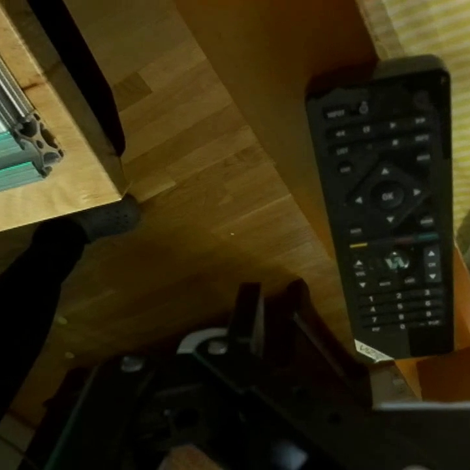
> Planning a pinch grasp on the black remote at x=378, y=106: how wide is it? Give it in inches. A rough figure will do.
The real-world width of the black remote at x=378, y=106 is close to 2 in.
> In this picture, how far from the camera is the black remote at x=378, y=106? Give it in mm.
The depth of the black remote at x=378, y=106 is 182 mm.
